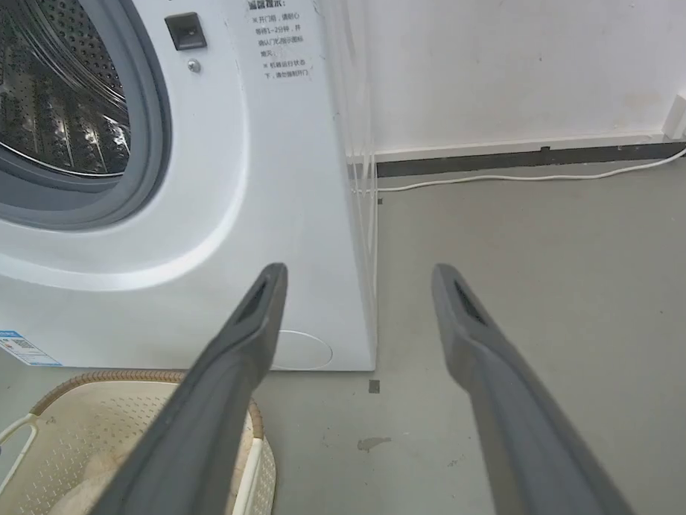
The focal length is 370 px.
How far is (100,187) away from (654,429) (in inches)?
29.94

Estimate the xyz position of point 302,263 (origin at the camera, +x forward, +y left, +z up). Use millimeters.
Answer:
(375, 42, -6)

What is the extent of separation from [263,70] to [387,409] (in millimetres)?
466

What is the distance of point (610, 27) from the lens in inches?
25.18

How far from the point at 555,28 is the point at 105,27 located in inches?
29.26

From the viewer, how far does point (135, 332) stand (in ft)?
1.66

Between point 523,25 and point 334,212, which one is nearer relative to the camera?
point 334,212

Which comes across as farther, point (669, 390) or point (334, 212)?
point (669, 390)

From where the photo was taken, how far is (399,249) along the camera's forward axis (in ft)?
2.46

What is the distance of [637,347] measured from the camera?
1.750 ft

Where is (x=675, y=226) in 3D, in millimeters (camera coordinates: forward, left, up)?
(675, -644, 59)

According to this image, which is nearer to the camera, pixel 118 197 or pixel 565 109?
pixel 118 197

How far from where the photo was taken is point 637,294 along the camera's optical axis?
0.59 meters

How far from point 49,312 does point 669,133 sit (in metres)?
1.19

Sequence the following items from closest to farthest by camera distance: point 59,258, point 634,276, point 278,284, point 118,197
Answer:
point 278,284 → point 118,197 → point 59,258 → point 634,276

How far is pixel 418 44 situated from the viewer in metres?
0.70

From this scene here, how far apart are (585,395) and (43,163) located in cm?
78.3

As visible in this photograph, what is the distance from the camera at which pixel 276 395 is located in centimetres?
56.8

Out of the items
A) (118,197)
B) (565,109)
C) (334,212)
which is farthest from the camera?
(565,109)

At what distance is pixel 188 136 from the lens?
0.30 meters

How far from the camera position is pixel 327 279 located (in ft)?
1.28

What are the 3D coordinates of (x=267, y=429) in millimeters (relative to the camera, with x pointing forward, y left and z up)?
(533, 110, -252)

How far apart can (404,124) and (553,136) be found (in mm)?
333
